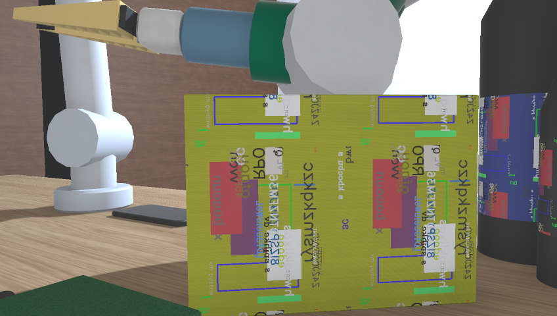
<question>Depth estimate for the box located at (x=330, y=201), please.
1: 0.581 m 2: 0.143 m 3: 0.288 m 4: 1.174 m</question>
<answer>3</answer>
<question>Which sits in front relative to the camera, pixel (x=178, y=17) or the phone located at (x=154, y=214)?
1: the phone located at (x=154, y=214) 2: pixel (x=178, y=17)</question>
<answer>2</answer>
<question>Is pixel (x=137, y=304) further away from the camera than pixel (x=409, y=286)?
1: Yes 2: No</question>
<answer>2</answer>
<question>What's the depth of pixel (x=282, y=106) in this frame?
1: 0.171 m 2: 0.281 m</question>
<answer>2</answer>
<question>How far off is pixel (x=395, y=159) from whoever took this picture?
1: 0.439 m 2: 0.292 m</question>
<answer>2</answer>
<question>Is distance camera to pixel (x=380, y=131) smaller than 0.1 m?
1: No 2: Yes</question>
<answer>1</answer>
